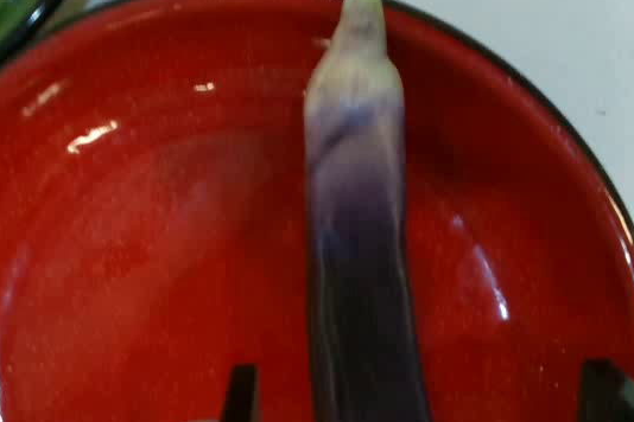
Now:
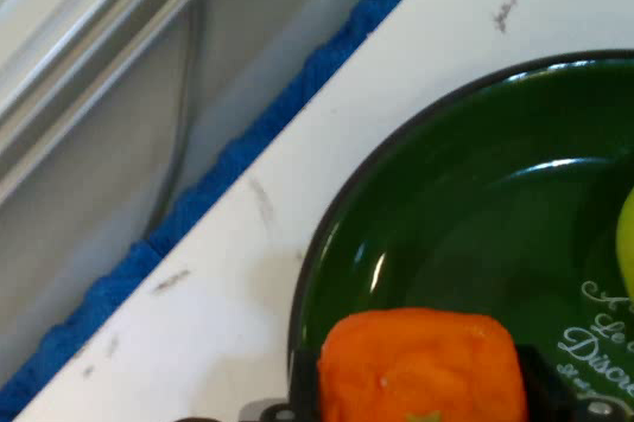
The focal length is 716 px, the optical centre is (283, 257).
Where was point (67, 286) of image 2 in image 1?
out of view
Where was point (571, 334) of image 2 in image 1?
out of view
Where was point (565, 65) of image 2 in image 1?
out of view
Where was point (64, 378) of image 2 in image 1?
out of view
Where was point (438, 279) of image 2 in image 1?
out of view
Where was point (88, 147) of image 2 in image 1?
out of view
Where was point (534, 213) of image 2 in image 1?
out of view
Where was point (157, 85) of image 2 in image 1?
out of view
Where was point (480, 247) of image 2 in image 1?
out of view
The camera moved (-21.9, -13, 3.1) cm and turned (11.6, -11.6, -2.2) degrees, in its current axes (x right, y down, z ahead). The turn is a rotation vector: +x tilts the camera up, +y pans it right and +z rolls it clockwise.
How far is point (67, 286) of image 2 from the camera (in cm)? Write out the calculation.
In image 1: out of view, so can't triangulate
Estimated depth ≈ 66.7 cm
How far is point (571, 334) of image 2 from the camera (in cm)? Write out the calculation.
In image 1: out of view, so can't triangulate
Estimated depth ≈ 27.5 cm
